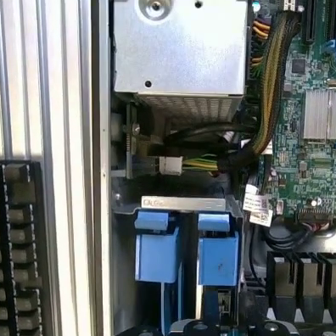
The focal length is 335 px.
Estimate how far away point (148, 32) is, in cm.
15.7
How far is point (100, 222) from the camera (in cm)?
16.6
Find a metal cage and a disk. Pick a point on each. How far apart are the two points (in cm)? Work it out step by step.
Metal cage: at (179, 42), depth ~ 15.7 cm
Disk: at (218, 251), depth ~ 18.0 cm
Difference across the image ~ 10.4 cm
Depth difference = 18.0 - 15.7 = 2.3 cm
Straight-line distance = sqrt(difference across the image**2 + depth difference**2) = sqrt(10.4**2 + 2.3**2) = 10.7 cm
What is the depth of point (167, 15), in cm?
15.5
